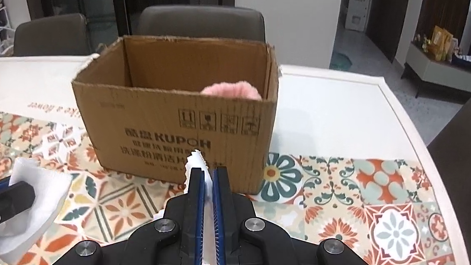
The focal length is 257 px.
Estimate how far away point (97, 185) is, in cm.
33.0
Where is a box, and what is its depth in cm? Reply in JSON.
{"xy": [178, 124], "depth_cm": 26.2}
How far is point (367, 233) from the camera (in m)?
0.251
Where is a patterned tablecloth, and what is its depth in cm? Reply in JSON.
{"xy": [390, 207], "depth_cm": 27.4}
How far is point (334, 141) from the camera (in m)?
0.390
